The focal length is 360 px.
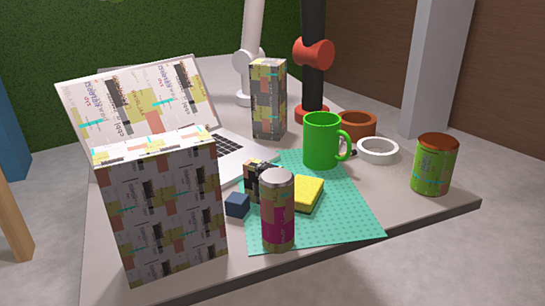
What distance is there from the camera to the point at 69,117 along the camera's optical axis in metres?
0.765

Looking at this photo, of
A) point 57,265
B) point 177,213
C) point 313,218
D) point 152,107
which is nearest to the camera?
point 177,213

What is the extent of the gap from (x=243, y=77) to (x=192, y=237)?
68.5cm

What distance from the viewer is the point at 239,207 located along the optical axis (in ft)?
2.118

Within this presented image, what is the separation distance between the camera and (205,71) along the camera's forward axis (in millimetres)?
1522

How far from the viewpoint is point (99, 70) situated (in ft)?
5.142

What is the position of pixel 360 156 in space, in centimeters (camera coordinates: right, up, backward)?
(20.5, -0.8, -84.0)

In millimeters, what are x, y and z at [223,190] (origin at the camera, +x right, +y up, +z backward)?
(-100, -77, -745)

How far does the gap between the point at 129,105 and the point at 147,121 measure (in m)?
0.053

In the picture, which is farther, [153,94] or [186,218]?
[153,94]

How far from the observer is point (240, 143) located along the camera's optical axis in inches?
35.41

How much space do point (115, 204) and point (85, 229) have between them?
241mm

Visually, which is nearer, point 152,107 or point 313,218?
point 313,218

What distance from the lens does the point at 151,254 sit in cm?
52.0

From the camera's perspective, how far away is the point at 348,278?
170.8 cm

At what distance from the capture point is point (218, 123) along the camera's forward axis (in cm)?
97.9

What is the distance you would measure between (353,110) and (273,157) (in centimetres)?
28.8
